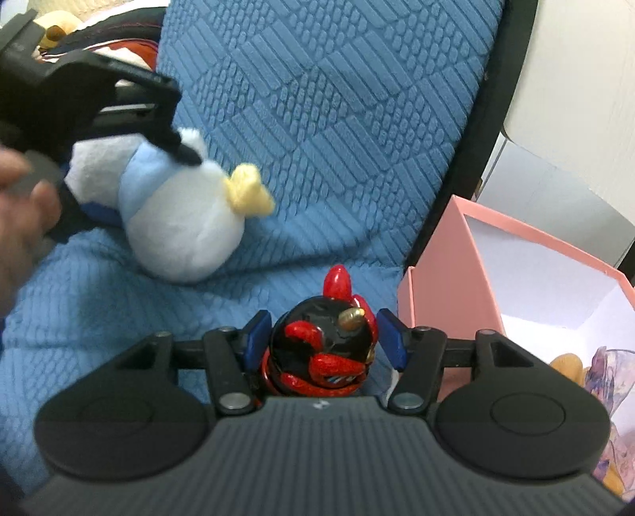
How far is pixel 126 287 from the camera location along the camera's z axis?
0.209m

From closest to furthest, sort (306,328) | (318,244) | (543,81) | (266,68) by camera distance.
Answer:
(306,328), (543,81), (266,68), (318,244)

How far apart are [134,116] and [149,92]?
0.049 feet

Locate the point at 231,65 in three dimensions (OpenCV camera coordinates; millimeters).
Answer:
(-82, -169, 236)

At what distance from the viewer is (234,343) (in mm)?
93

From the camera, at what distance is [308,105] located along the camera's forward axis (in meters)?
0.242

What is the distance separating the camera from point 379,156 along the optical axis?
24.8 cm

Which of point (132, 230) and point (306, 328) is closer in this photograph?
point (306, 328)

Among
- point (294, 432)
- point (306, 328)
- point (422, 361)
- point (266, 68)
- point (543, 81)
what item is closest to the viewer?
point (294, 432)

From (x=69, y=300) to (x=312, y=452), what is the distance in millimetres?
260

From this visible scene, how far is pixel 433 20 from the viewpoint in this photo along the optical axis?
0.171m

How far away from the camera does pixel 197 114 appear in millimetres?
266

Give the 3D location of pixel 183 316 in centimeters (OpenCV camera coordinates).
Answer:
(-10.3, 5.6, 20.5)

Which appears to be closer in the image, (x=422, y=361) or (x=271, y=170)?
(x=422, y=361)

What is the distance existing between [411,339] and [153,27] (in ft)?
1.667

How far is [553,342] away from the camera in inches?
10.29

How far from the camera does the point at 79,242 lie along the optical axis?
0.221 metres

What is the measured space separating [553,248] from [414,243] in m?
0.142

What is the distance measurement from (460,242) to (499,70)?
140 millimetres

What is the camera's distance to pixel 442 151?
0.727 ft

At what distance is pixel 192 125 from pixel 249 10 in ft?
0.433

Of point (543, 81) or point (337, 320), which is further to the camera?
point (543, 81)

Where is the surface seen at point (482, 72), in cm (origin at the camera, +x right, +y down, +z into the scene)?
(12.8, -13.4, 17.7)
